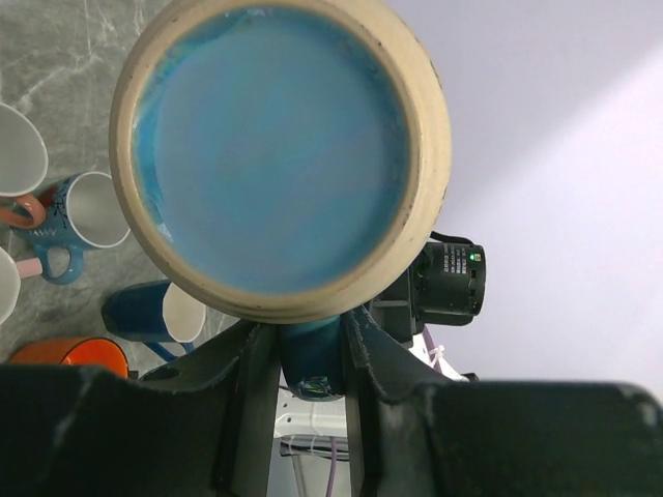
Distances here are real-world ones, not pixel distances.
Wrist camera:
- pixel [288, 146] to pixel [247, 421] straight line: 6 centimetres
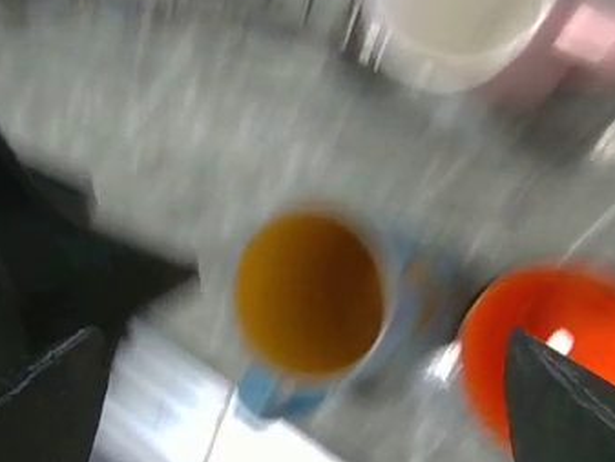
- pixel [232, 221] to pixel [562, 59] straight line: 24 centimetres
